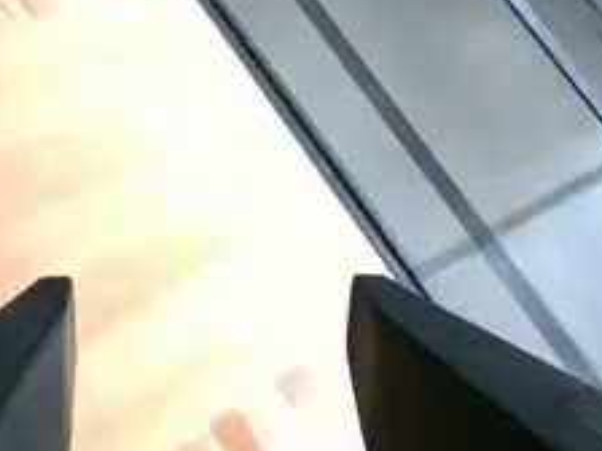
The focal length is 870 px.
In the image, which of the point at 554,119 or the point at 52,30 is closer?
the point at 52,30

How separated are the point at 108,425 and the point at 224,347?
0.220 ft

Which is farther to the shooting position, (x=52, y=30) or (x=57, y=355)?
(x=52, y=30)

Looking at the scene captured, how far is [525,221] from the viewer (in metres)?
2.31

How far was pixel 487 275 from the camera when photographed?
219.3 centimetres

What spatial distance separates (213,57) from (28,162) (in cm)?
13.4

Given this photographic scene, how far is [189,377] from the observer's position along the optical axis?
35.9cm

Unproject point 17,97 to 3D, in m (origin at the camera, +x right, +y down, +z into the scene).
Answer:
(-0.124, -0.056, 0.366)

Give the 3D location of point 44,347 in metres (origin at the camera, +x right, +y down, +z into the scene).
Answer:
(-0.025, 0.012, 0.082)

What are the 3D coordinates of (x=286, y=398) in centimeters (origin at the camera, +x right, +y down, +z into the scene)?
(-0.9, 8.4, 43.9)

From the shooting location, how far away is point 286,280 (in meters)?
0.41

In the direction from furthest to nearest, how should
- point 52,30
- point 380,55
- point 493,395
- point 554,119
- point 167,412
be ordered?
point 554,119 > point 380,55 > point 52,30 > point 167,412 > point 493,395

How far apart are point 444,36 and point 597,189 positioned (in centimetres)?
59.4

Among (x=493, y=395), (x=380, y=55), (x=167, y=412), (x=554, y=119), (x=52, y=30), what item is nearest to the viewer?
(x=493, y=395)

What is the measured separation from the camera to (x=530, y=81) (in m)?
2.70

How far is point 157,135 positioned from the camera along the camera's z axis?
406 millimetres

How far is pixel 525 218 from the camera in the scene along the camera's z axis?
2322mm

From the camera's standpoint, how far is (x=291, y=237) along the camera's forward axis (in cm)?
42.8

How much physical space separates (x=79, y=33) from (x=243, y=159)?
101 mm

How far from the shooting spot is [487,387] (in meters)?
0.08

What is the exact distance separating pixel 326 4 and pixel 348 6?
76 millimetres

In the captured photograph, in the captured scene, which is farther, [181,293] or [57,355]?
[181,293]

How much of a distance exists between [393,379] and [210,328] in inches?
11.29
